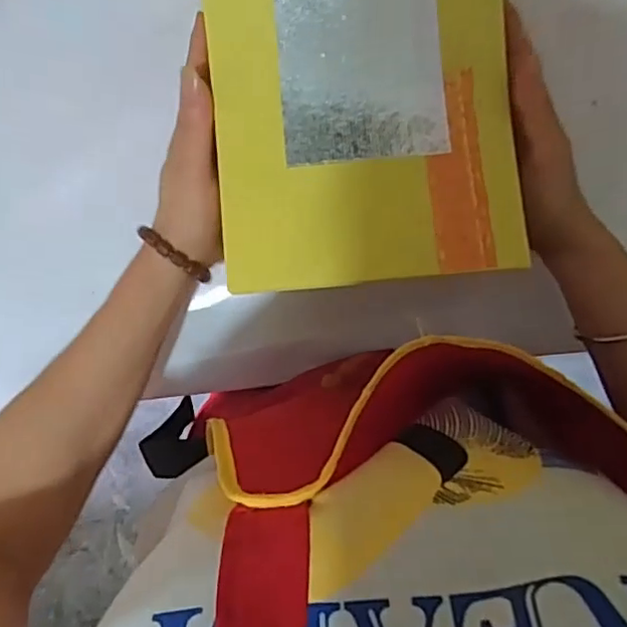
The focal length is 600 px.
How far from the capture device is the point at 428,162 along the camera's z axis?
32.2cm

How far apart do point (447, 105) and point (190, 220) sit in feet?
0.51

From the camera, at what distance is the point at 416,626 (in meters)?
0.17

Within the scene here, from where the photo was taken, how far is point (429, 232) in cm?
31.9

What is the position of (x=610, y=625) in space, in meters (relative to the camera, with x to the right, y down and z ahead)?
(0.074, 0.078, 0.163)

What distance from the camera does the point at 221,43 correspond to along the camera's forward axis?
0.32 meters

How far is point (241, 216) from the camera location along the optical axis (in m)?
0.32

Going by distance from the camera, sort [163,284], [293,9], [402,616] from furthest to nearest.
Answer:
[163,284] → [293,9] → [402,616]

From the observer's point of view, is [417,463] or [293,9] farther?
[293,9]

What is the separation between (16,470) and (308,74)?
0.26 meters

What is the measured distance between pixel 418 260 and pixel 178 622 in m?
0.21

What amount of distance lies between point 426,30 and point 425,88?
3.1cm

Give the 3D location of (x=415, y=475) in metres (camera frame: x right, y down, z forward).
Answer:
(0.032, 0.051, 0.198)

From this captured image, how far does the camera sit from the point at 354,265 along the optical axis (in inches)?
12.58

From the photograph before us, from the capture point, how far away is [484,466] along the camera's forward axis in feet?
0.66

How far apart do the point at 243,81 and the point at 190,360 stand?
7.84 inches

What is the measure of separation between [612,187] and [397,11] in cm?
20.7

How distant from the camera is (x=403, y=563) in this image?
0.18 m

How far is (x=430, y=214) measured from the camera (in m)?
0.32

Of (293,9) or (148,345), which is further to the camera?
(148,345)

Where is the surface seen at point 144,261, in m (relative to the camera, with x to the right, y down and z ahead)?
(-0.099, -0.031, 0.348)

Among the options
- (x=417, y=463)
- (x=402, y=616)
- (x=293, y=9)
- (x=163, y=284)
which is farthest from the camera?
(x=163, y=284)

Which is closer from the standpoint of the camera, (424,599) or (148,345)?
(424,599)
